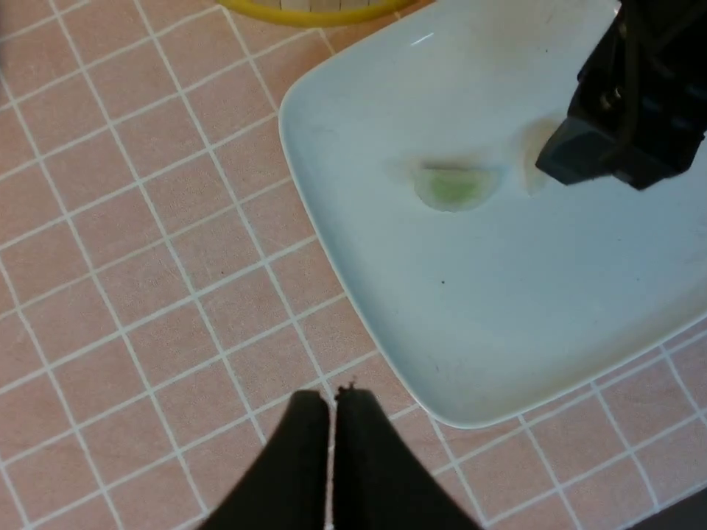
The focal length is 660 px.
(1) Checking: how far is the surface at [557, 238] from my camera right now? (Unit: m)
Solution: About 0.411 m
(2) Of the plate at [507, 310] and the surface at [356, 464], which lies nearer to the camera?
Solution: The surface at [356, 464]
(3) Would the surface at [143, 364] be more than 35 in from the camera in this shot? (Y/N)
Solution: N
